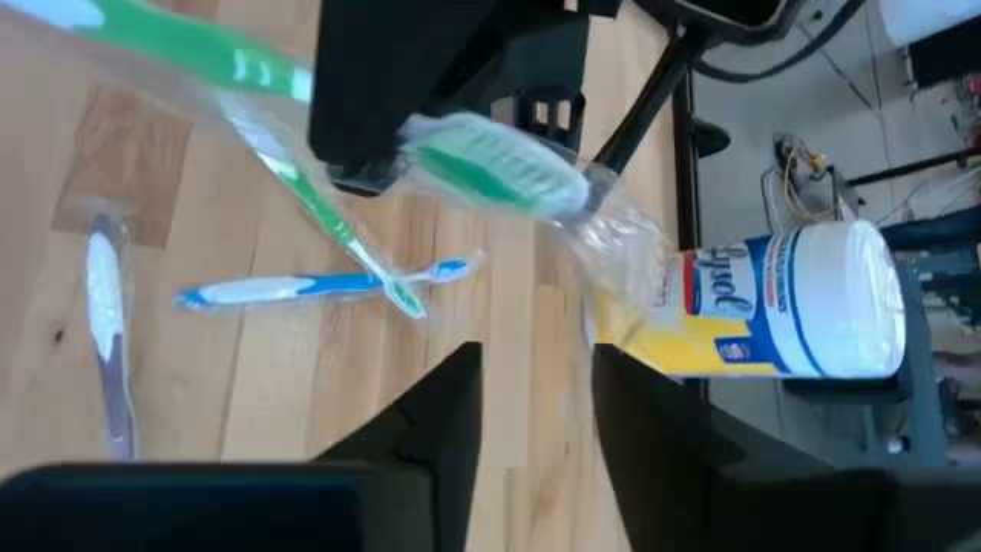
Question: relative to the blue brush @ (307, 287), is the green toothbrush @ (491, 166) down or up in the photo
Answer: up

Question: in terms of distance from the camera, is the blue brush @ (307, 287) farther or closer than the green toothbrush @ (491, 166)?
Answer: farther

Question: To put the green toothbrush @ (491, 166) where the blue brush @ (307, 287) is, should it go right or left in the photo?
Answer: left

